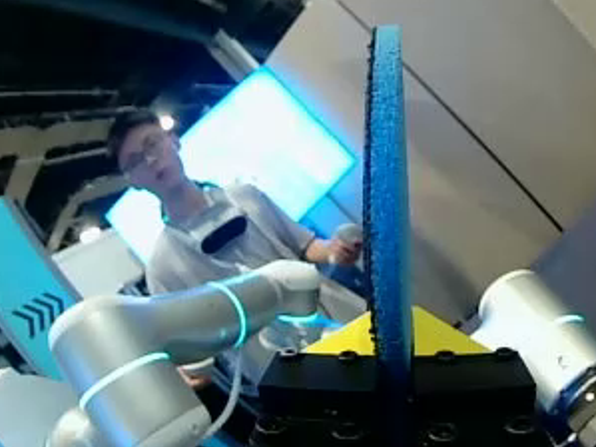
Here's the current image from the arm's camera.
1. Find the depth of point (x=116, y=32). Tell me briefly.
The depth of point (x=116, y=32) is 514.7cm.
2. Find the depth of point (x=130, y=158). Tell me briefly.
The depth of point (x=130, y=158) is 119.6cm.
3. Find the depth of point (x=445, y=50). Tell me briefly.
The depth of point (x=445, y=50) is 160.8cm.
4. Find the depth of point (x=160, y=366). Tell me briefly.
The depth of point (x=160, y=366) is 40.7cm.
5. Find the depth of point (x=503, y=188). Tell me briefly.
The depth of point (x=503, y=188) is 175.3cm.
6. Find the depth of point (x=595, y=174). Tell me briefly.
The depth of point (x=595, y=174) is 154.0cm.
